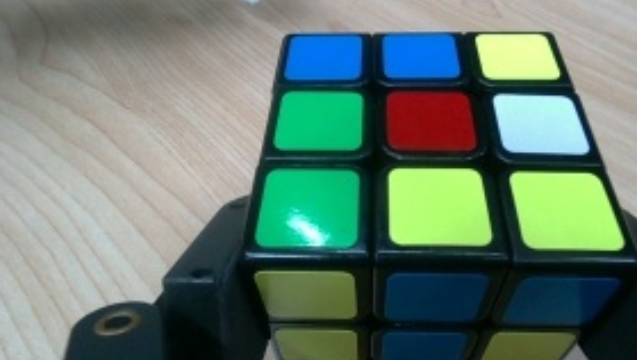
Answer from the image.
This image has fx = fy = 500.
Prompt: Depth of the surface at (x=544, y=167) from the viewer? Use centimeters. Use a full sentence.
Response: The distance from the camera to the surface at (x=544, y=167) is 6.7 cm.

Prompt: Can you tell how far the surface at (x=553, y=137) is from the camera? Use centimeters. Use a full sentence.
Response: The camera is separated from the surface at (x=553, y=137) by 7.0 cm.

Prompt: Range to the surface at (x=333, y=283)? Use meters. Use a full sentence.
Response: Along the camera's viewing axis, the surface at (x=333, y=283) is 0.064 m out.

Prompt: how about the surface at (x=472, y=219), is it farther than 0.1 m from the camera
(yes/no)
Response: no

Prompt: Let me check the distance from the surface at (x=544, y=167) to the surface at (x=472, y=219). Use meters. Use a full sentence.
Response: Measured in 3D, the distance from the surface at (x=544, y=167) to the surface at (x=472, y=219) is 0.015 m.

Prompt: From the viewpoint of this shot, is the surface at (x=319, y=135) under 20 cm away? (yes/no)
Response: yes

